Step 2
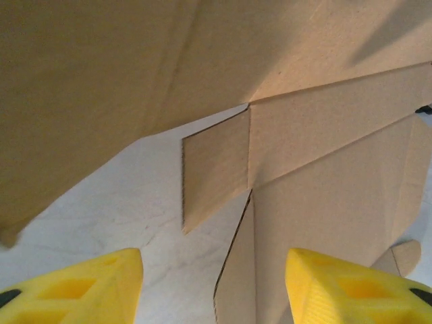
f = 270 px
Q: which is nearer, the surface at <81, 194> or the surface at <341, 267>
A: the surface at <341, 267>
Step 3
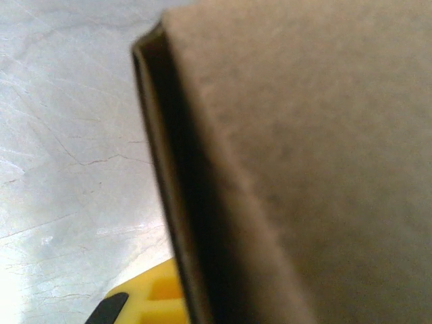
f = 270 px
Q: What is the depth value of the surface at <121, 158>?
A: That's 264 mm.
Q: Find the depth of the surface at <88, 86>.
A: Estimated at 238 mm.
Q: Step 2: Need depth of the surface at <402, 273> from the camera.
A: That's 269 mm.
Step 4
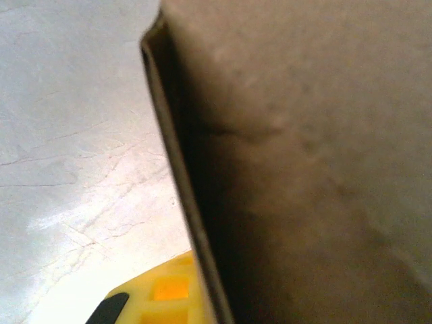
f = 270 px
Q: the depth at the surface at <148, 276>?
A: It's 71 mm away.
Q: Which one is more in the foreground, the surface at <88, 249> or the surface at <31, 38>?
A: The closer one is the surface at <31, 38>.
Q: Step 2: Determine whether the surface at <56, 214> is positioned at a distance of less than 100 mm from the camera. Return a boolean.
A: false
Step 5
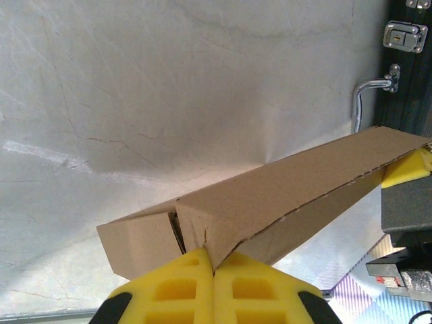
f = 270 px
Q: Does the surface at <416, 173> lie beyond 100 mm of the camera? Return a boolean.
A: true
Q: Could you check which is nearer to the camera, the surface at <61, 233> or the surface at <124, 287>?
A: The surface at <124, 287> is closer to the camera.
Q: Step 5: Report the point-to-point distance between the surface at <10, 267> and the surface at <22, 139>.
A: It's about 139 mm.
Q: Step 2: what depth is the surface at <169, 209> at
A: About 207 mm.
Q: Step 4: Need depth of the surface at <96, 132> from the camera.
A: The depth is 227 mm.
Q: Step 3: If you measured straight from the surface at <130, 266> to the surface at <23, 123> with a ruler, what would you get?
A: About 180 mm, straight-line.
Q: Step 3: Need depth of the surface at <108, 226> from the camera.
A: Somewhere near 276 mm.
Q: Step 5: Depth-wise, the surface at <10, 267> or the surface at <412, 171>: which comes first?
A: The nearer one is the surface at <412, 171>.
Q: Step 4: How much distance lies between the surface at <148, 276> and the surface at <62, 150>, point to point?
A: Looks like 185 mm.
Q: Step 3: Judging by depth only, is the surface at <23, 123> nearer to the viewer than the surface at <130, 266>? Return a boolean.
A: true
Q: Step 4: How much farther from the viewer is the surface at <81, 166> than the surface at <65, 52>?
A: 33 mm more distance.
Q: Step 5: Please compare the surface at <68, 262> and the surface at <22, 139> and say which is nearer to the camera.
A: Should be the surface at <22, 139>.
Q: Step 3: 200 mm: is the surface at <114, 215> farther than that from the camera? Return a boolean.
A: true
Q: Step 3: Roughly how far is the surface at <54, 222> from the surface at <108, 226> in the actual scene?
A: That's roughly 50 mm.
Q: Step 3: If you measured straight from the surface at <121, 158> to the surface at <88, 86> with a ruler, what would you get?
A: Close to 73 mm.
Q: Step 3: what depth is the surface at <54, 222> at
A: The surface at <54, 222> sits about 256 mm away.
